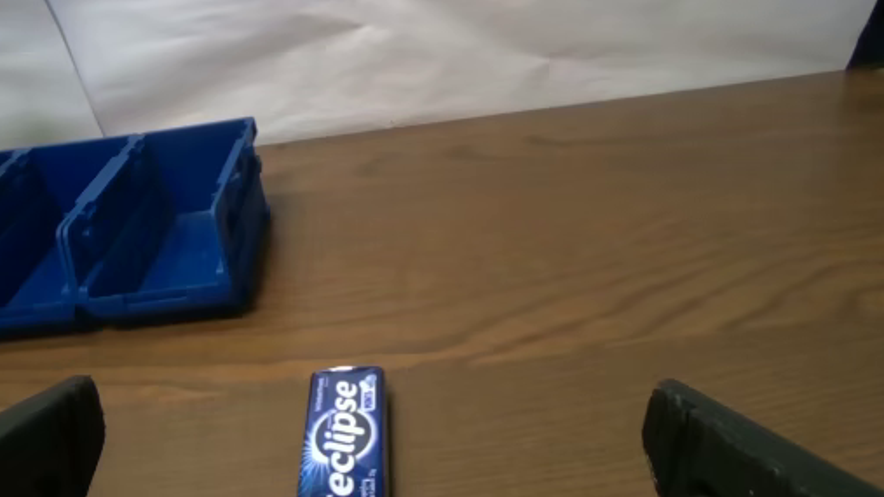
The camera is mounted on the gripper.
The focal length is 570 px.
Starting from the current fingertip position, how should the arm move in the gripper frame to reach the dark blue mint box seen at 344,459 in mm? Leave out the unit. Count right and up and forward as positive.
-18, -149, 98
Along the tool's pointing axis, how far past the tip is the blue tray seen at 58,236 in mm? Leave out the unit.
222
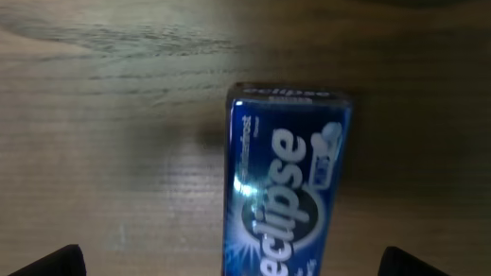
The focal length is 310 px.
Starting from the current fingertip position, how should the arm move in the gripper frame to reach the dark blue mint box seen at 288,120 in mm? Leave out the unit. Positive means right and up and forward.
15, 38, 13
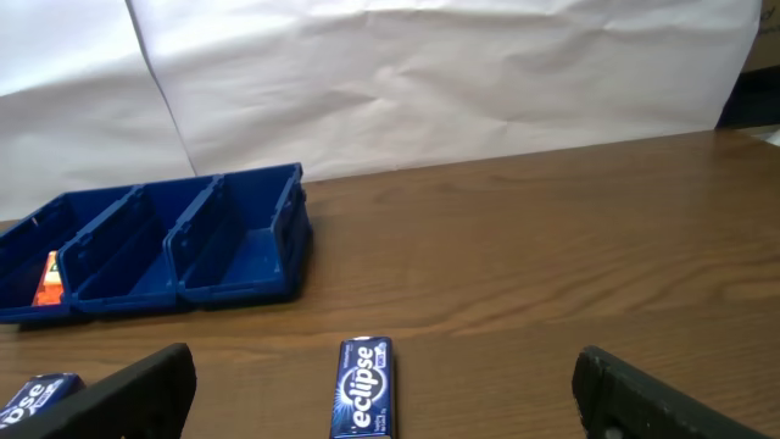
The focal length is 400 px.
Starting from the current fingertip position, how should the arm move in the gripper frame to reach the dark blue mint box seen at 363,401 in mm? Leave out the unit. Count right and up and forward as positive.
-18, -149, 98
